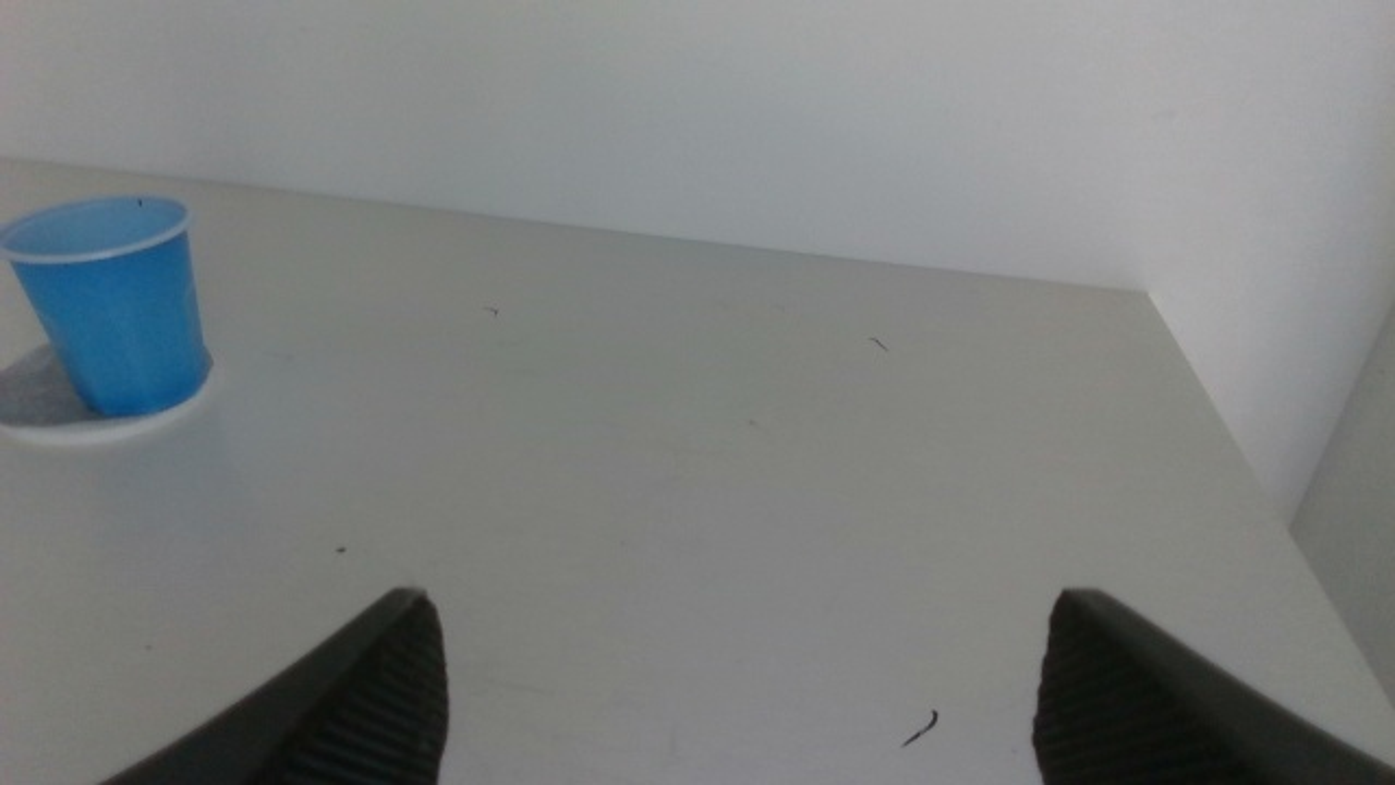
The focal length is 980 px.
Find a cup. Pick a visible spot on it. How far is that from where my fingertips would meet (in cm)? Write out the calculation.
Where the fingertips would meet: at (752, 653), depth ≈ 11.9 cm
Cup: at (99, 249), depth ≈ 41.4 cm
Forward = object depth − fingertip depth = 41.4 − 11.9 = 29.5 cm
Right of the fingertips ≈ -25.7 cm
Down from the fingertips ≈ -9.0 cm
Total distance = √(forward² + right² + down²) = √(29.5² + (-25.7)² + (-9.0)²) = 40.1 cm
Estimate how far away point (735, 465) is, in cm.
42.5
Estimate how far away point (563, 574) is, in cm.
35.6
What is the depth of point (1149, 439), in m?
0.468
